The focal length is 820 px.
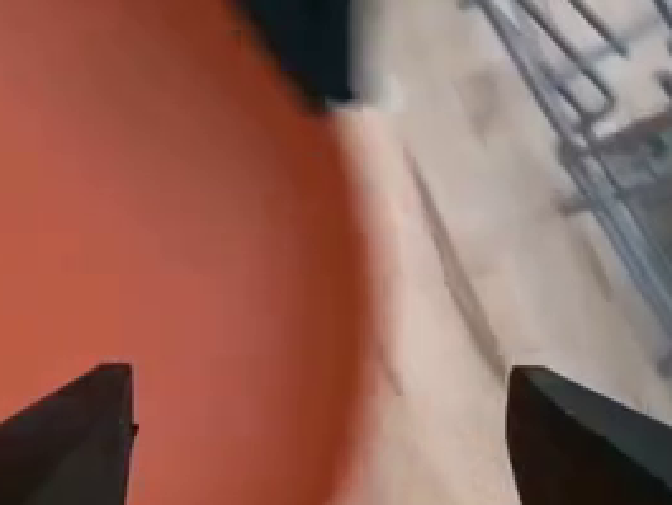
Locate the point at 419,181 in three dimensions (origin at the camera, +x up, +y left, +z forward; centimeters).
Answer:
(2.7, -3.0, 31.5)

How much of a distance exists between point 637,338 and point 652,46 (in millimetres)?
132

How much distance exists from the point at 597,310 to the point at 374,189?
0.338ft

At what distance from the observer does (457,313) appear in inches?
12.17

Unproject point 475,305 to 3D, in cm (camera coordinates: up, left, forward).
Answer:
(-2.0, -5.0, 31.3)

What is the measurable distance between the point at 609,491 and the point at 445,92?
259 mm

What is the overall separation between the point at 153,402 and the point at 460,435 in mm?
118

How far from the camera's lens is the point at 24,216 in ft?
0.78

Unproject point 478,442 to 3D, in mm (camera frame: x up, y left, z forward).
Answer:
(-68, -50, 301)

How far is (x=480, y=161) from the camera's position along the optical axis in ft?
1.08

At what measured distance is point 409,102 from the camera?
321 mm

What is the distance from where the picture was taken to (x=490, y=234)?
12.68 inches

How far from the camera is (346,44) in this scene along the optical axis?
142 mm

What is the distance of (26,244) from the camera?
23.5 centimetres

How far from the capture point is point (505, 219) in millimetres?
327

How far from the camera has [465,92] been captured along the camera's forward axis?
332mm
